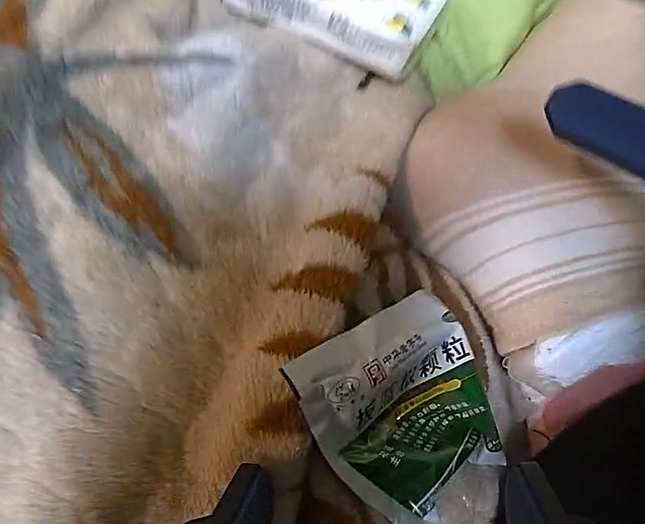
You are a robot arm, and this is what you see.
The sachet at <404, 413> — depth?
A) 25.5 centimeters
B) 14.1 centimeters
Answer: B
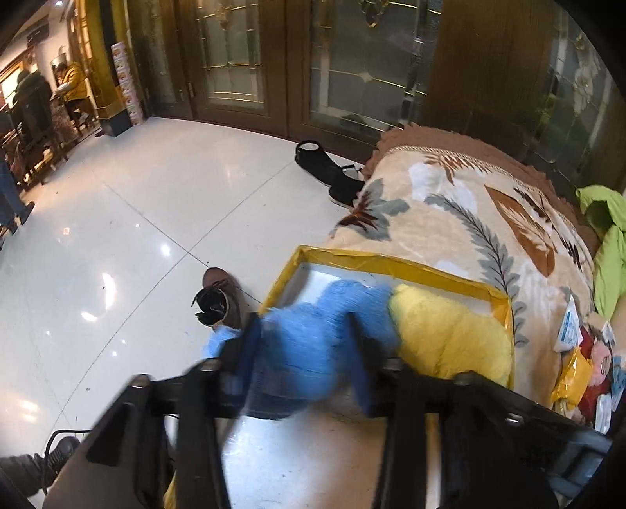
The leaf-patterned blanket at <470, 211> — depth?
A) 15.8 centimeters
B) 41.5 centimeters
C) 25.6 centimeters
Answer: C
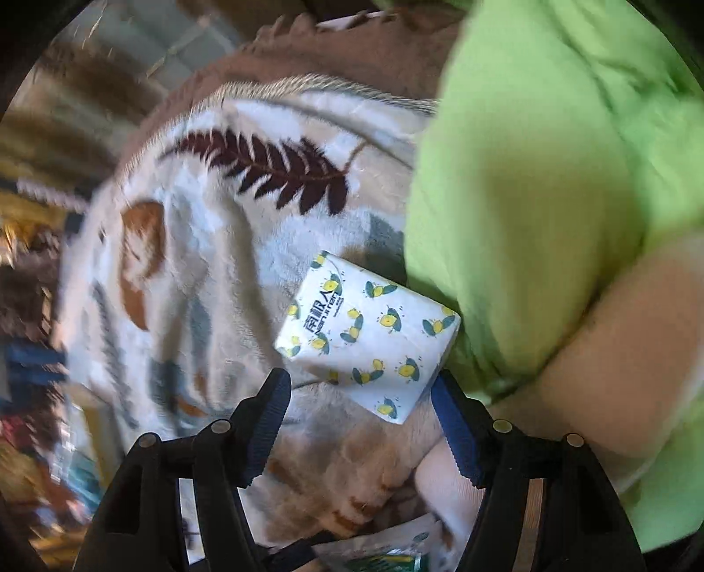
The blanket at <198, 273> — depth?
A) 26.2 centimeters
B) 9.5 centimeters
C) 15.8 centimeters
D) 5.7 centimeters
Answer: C
